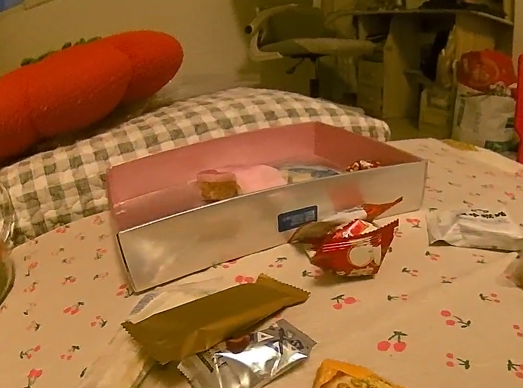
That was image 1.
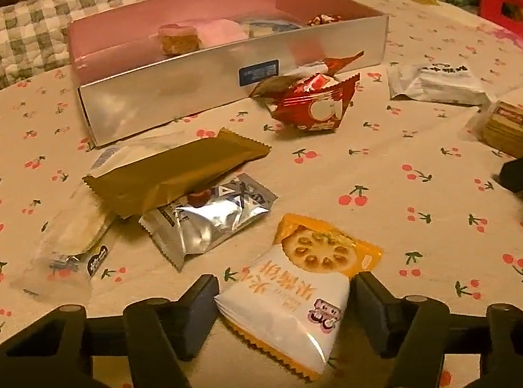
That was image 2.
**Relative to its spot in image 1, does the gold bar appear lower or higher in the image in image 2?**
higher

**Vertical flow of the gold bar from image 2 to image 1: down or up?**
down

